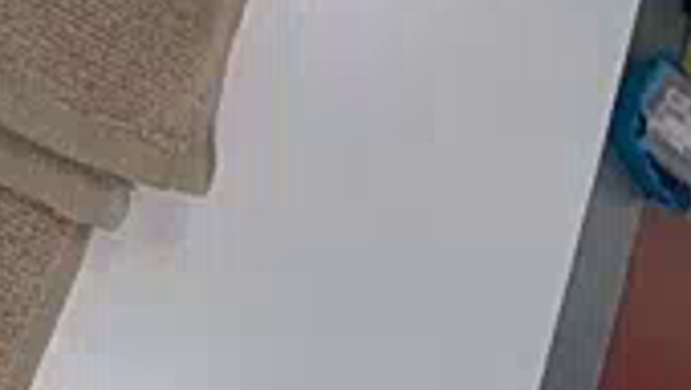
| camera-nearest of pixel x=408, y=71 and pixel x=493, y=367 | pixel x=408, y=71 |
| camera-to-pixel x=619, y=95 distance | 197.1 cm |
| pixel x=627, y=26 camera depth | 41.7 cm |
